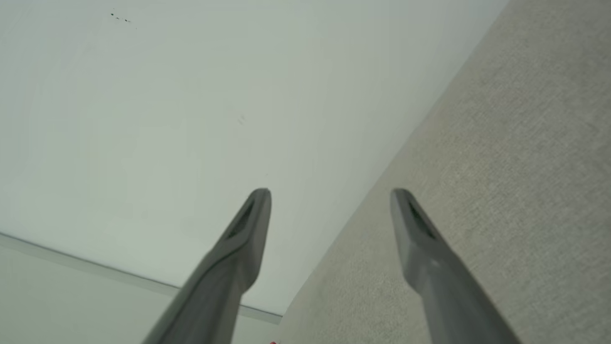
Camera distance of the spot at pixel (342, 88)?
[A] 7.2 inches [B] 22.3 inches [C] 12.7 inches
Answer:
B
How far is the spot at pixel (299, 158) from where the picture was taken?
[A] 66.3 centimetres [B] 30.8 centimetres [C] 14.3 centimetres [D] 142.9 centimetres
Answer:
A
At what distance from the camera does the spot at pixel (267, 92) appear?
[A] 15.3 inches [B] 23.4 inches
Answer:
B
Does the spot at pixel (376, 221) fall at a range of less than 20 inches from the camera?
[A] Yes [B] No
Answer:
A
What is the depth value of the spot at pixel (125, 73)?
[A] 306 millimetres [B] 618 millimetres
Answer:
B
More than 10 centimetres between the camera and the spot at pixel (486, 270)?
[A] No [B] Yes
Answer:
B
